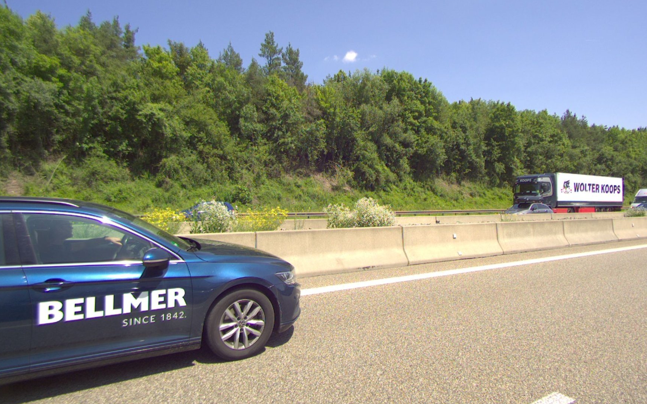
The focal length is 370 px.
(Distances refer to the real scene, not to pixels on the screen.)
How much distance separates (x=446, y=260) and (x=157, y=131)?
2983 centimetres

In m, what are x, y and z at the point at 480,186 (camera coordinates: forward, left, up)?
(56.10, -23.74, 2.22)

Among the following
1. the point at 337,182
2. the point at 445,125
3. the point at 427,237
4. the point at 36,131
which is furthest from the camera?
the point at 445,125

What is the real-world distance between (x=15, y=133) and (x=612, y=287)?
40092 millimetres

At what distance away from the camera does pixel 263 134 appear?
39186 millimetres

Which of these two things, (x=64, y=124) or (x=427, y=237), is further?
(x=64, y=124)

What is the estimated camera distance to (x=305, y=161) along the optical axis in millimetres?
43509

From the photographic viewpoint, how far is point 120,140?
100ft

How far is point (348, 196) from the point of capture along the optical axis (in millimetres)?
39050

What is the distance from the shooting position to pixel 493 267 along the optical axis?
7766 mm

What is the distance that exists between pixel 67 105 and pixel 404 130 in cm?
3863

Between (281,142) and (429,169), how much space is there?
78.9 feet

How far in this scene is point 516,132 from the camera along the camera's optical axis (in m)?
56.8

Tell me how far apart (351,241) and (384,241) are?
94 centimetres

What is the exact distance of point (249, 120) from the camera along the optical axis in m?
37.1

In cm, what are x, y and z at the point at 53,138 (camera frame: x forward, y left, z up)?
(2896, 2175, 490)

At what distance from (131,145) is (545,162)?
2629 inches

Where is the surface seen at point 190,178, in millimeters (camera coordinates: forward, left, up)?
(32079, 11817, 2007)

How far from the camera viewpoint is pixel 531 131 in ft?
215

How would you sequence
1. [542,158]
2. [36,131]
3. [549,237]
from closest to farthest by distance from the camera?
[549,237] → [36,131] → [542,158]

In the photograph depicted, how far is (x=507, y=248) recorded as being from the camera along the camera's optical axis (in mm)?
10179

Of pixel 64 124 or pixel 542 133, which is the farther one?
pixel 542 133

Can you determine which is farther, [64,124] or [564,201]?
[564,201]
